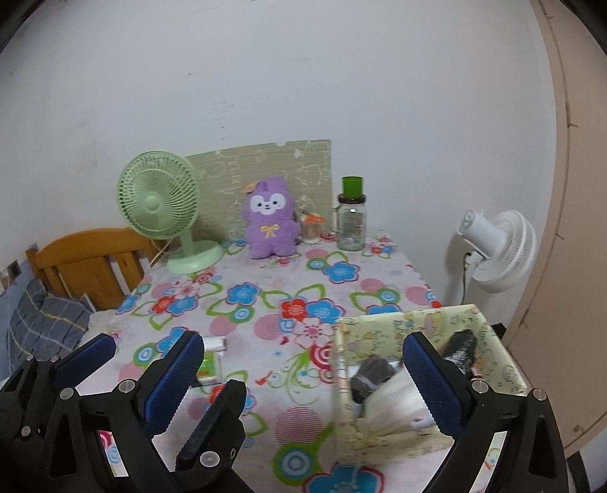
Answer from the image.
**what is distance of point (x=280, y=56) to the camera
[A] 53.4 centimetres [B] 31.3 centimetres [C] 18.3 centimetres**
A

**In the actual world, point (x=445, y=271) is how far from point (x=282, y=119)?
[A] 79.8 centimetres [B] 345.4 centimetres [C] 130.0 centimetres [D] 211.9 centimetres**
A

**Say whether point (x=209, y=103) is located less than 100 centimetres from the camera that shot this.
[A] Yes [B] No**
A

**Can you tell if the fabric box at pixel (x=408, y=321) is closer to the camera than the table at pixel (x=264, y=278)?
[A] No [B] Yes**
B

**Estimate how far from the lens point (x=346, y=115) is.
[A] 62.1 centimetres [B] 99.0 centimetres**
A

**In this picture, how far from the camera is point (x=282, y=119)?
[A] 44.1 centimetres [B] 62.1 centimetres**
B

